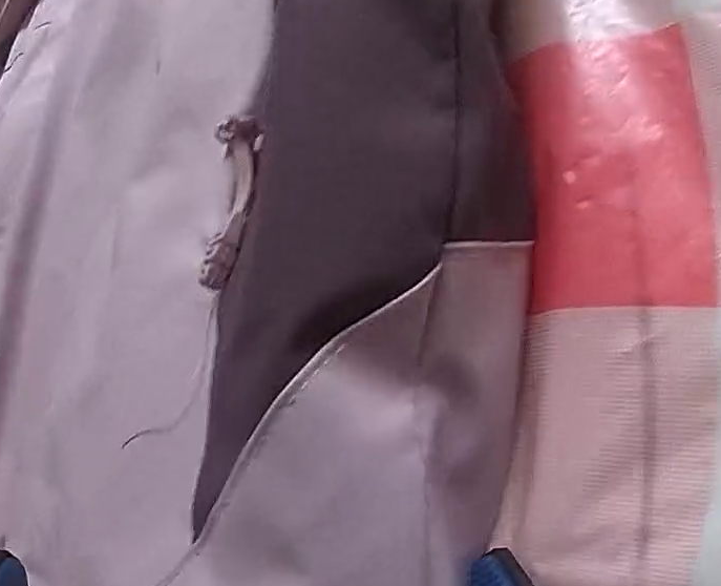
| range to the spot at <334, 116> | 0.11 metres |
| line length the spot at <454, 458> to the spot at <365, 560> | 0.02 metres |
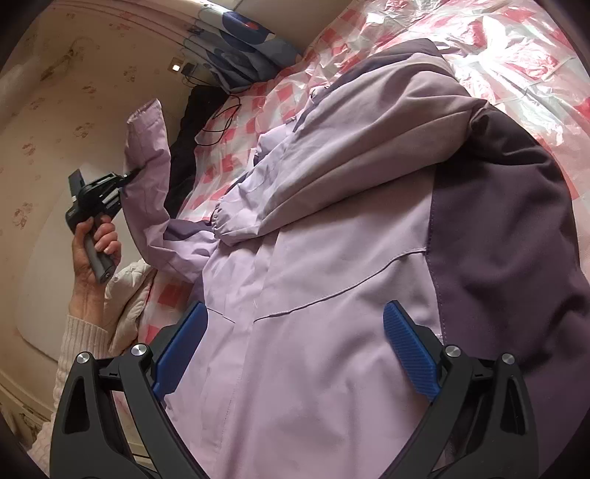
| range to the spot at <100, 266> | 0.27 metres |
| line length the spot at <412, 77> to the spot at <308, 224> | 0.16 metres |
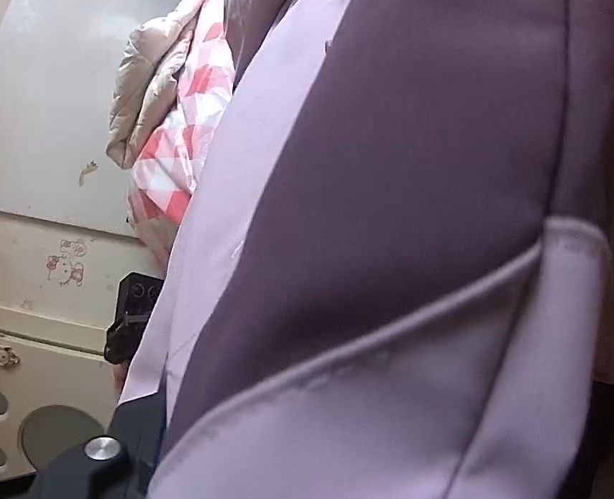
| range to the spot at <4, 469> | 0.71 metres |
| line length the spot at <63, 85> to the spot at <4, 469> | 0.91 metres |
